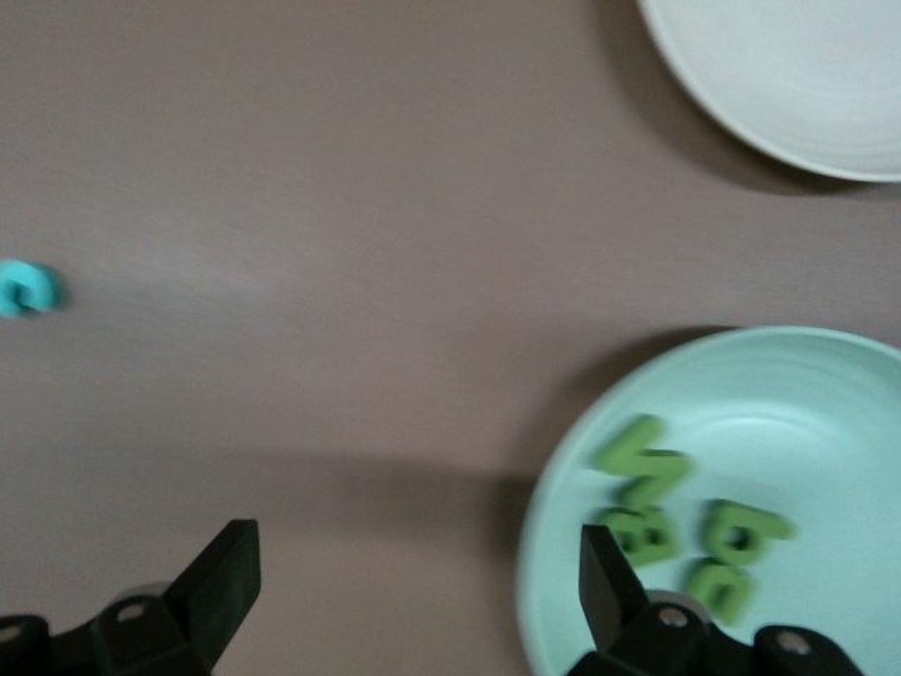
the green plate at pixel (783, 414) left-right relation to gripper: Right.
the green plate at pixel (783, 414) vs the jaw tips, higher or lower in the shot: Higher.
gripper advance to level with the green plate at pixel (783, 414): 0.061m.
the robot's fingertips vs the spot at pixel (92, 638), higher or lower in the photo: Higher.
